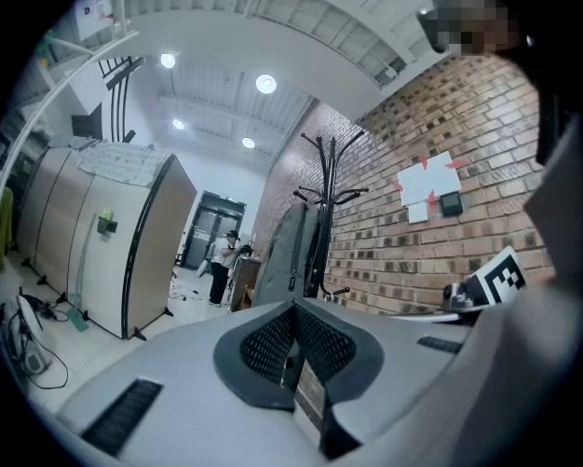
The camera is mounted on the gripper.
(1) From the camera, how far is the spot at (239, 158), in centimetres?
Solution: 501.6 centimetres.
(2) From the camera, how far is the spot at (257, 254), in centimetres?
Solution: 337.7 centimetres.
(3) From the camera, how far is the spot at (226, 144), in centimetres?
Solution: 477.9 centimetres.
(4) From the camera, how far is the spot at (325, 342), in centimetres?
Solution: 7.3 centimetres.
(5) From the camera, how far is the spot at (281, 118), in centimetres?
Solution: 393.5 centimetres.
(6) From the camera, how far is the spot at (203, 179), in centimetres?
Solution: 447.5 centimetres.
